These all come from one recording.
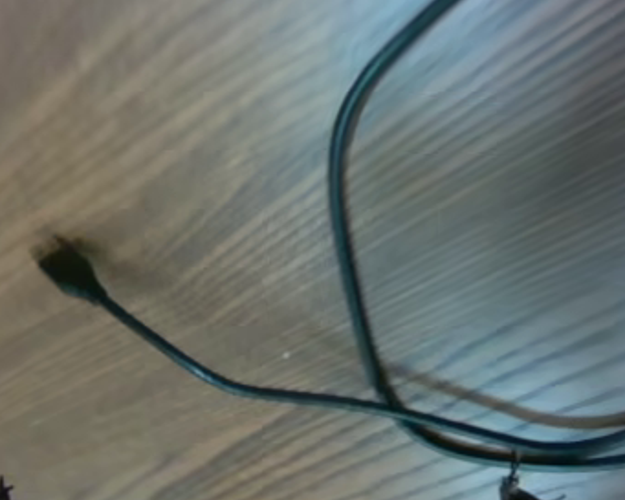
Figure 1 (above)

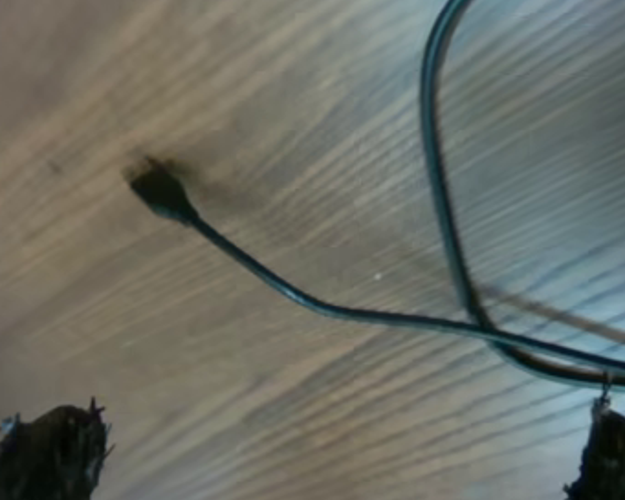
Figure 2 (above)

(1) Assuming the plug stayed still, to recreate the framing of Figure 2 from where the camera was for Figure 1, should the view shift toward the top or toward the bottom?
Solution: toward the bottom
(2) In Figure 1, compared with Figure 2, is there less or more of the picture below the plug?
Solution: less
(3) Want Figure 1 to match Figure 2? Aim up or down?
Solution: down
